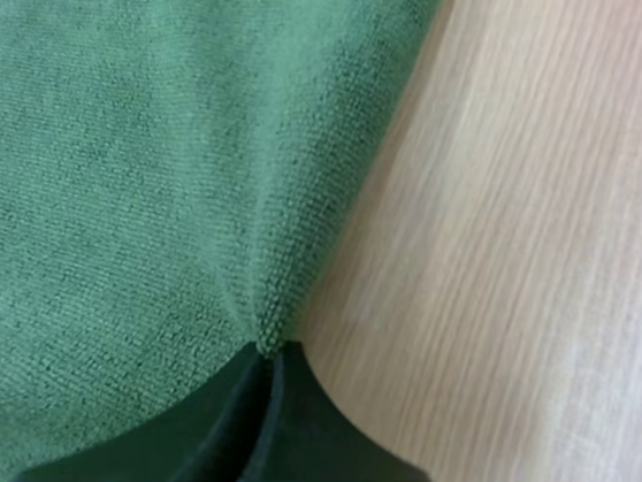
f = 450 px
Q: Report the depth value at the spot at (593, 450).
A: 12 centimetres
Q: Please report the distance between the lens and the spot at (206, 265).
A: 14 centimetres
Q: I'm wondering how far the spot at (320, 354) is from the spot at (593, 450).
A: 8 centimetres
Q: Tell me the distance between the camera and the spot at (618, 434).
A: 12 centimetres
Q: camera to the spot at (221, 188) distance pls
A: 14 centimetres
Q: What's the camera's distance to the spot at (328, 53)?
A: 13 centimetres
